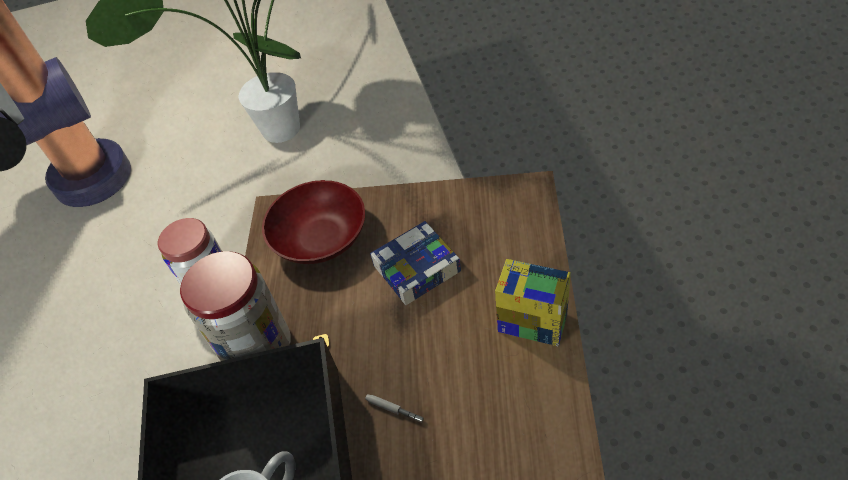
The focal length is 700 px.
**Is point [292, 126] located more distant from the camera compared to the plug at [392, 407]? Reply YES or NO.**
YES

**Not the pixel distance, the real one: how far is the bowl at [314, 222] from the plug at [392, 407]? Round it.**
Close to 31 centimeters.

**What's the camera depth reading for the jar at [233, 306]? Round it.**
Maybe 74 centimeters.

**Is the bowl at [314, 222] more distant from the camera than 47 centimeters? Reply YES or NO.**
YES

